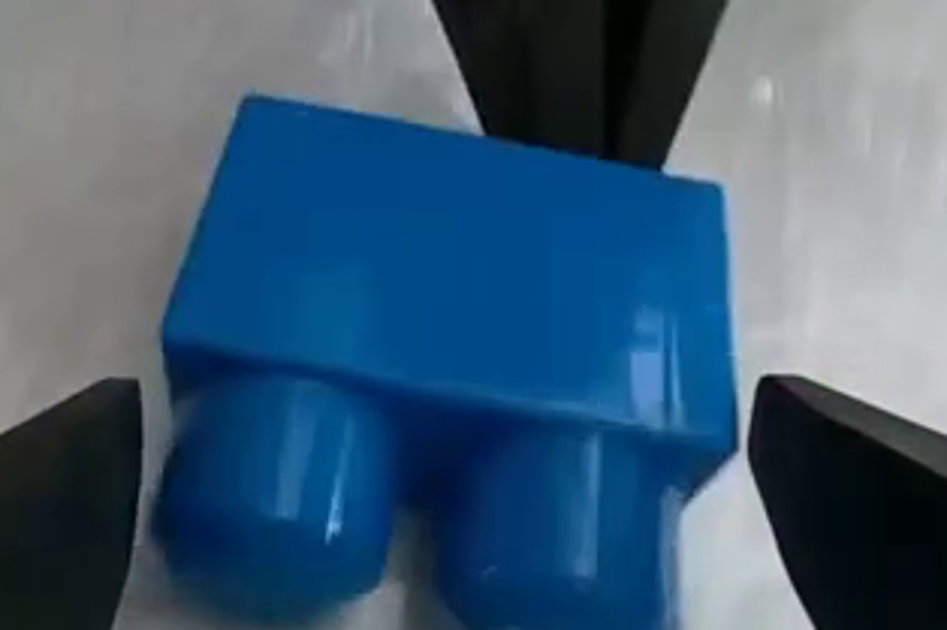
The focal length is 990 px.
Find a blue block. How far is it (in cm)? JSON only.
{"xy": [447, 327], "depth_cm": 10.2}
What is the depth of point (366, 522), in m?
0.097
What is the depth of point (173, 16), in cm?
18.2
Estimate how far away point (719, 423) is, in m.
0.098
